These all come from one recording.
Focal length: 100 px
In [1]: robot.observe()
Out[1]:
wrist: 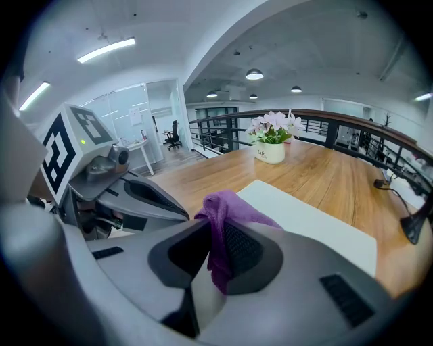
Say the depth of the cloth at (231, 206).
roughly 4.4 inches
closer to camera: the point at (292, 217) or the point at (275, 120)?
the point at (292, 217)
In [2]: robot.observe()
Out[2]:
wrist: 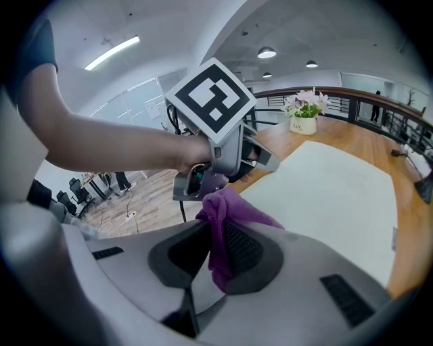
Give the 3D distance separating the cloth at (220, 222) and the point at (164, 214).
roughly 56.7 inches
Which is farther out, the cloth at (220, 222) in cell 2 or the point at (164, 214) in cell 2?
the point at (164, 214) in cell 2
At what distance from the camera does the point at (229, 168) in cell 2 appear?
roughly 4.6 inches
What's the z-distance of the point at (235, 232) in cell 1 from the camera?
roughly 3.2 inches
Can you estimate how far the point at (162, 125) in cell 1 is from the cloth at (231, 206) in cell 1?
roughly 202.2 inches
